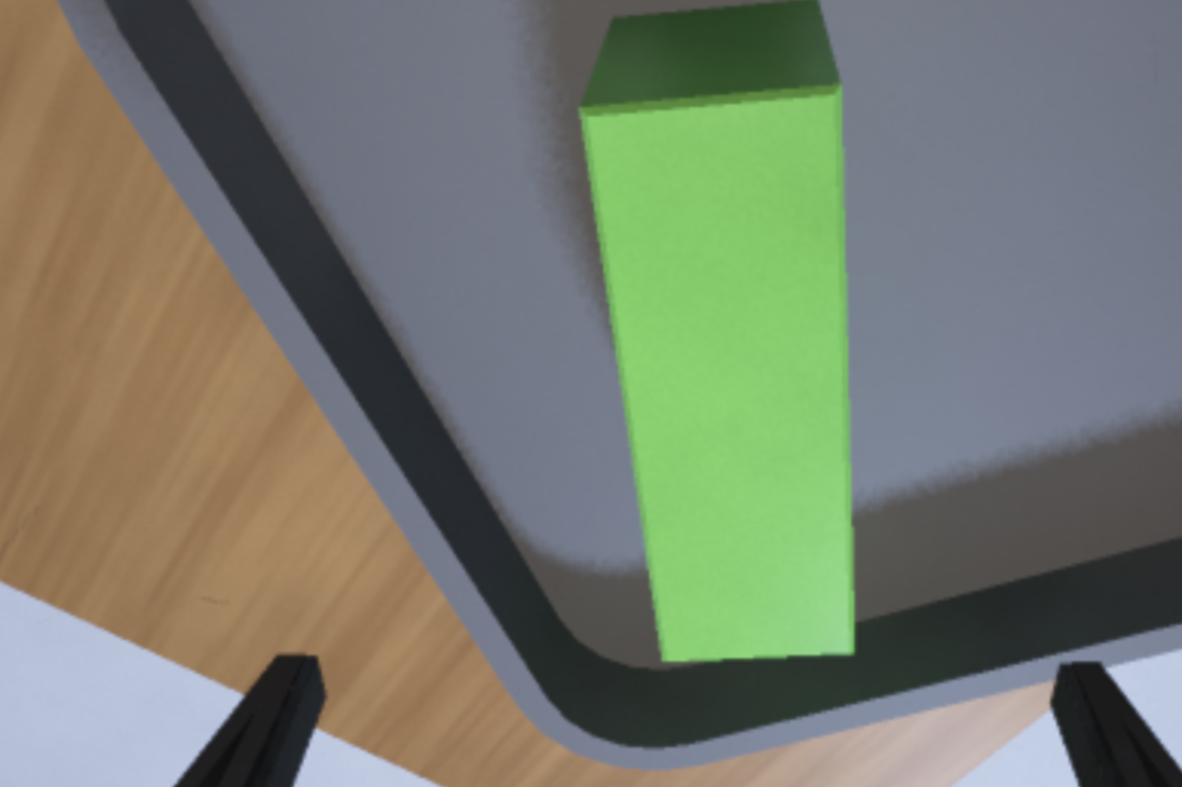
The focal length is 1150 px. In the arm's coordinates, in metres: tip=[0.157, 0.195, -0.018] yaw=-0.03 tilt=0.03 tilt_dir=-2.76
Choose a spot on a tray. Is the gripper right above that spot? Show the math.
Tray: pixel (1005, 148)
Going straight down, the gripper lands at: (693, 559)
Gap right in the image ≈ 0.046 m
Gap up in the image ≈ 0.045 m
Image right, in the arm's axes = (cos(yaw), sin(yaw)) = (cos(-0.03), sin(-0.03)) = (1.000, -0.030)
Image up, in the arm's axes = (-sin(yaw), cos(yaw)) = (0.030, 1.000)
Move = gap right × image right + gap up × image up = 0.046 × (1.000, -0.030) + 0.045 × (0.030, 1.000) = (0.047, 0.044) m
Target = tip + move = (0.157, 0.195) + (0.047, 0.044) = (0.204, 0.239) m
Length of the move = √(0.047² + 0.044²) = 0.064 m
Lined up (within 0.02 m)? 0.064 ≥ 0.02, so no
